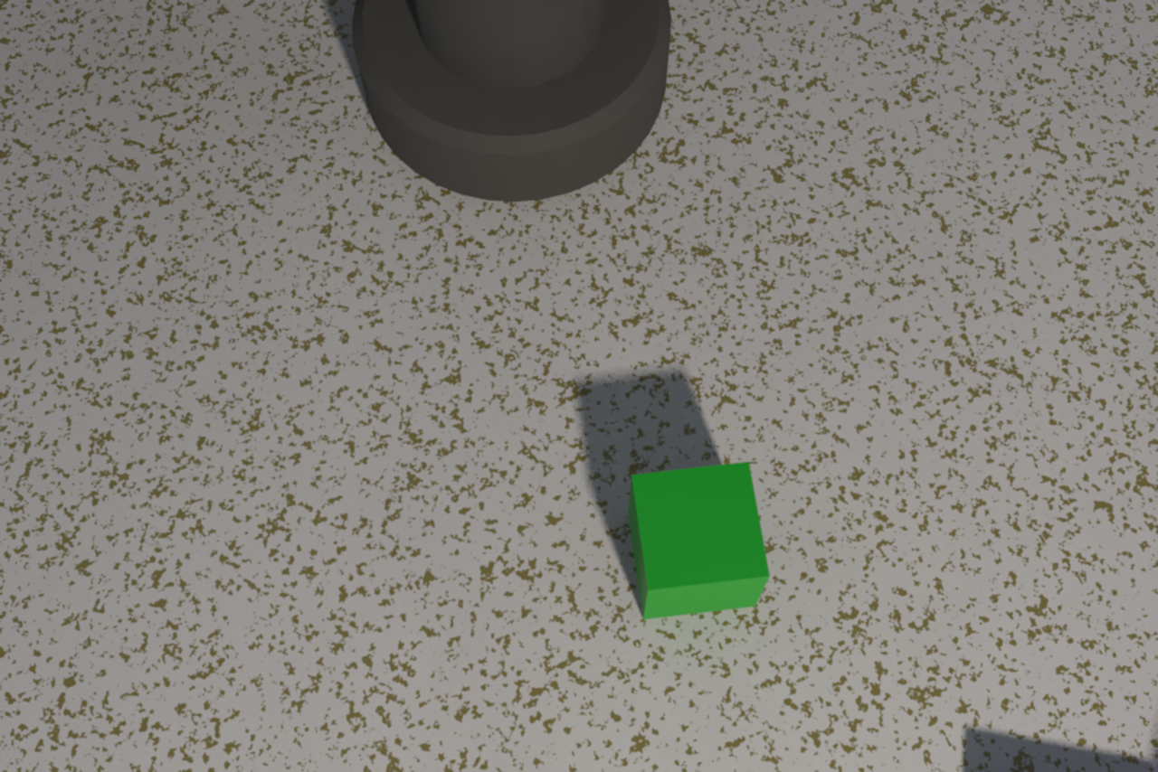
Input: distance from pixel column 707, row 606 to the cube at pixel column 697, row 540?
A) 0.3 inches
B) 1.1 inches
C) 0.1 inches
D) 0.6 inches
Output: B
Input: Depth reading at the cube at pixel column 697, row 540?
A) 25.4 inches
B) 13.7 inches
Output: B
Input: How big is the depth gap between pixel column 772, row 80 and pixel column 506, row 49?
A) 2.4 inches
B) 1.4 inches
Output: A
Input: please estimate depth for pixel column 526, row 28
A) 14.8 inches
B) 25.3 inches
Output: A
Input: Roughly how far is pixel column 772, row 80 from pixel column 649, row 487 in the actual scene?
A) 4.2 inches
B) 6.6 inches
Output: B
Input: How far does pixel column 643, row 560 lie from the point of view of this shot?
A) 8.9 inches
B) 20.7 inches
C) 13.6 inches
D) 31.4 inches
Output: C
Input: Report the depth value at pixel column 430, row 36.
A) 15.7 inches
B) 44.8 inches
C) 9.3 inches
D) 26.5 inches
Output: A
